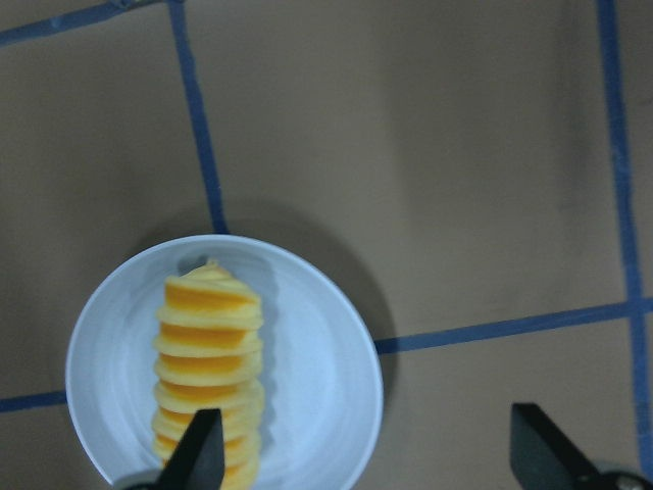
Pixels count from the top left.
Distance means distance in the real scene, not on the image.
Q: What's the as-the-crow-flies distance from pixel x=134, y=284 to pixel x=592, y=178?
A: about 284 millimetres
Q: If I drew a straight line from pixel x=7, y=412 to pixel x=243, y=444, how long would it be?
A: about 186 millimetres
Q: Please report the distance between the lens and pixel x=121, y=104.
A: about 296 millimetres
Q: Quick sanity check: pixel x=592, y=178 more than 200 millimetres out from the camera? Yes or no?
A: yes
